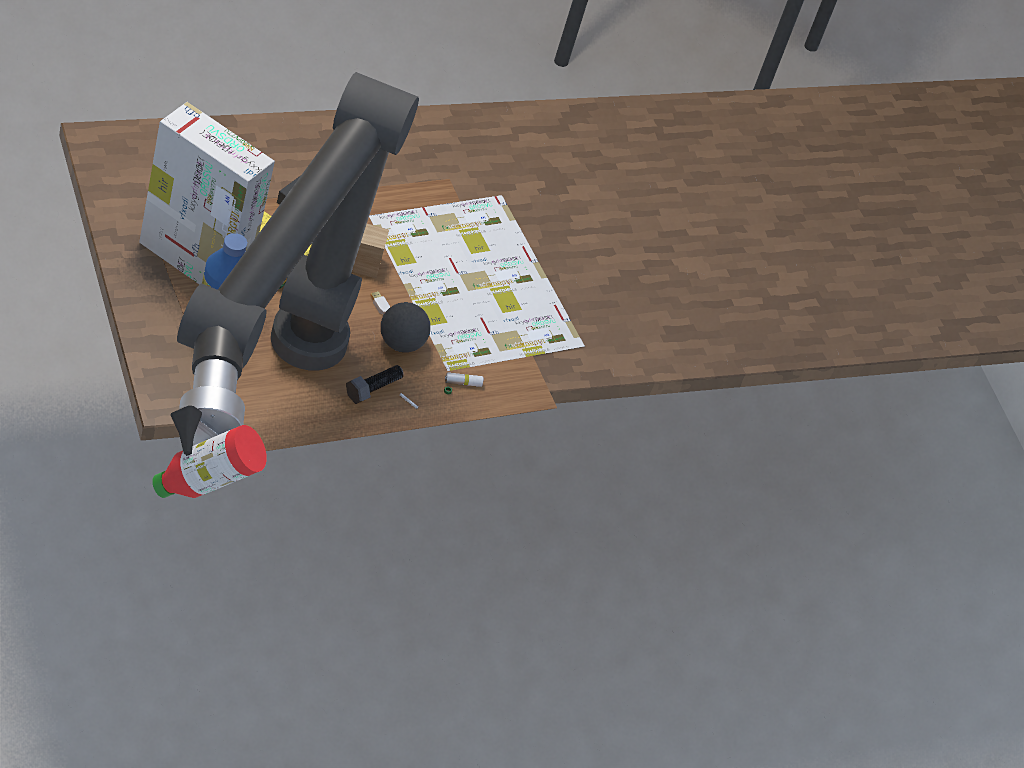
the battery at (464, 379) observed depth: 3.7 m
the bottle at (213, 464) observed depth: 3.2 m
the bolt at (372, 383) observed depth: 3.6 m
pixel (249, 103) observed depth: 5.0 m
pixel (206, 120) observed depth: 3.6 m
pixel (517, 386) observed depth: 3.7 m
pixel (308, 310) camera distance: 3.6 m
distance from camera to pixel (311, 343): 3.7 m
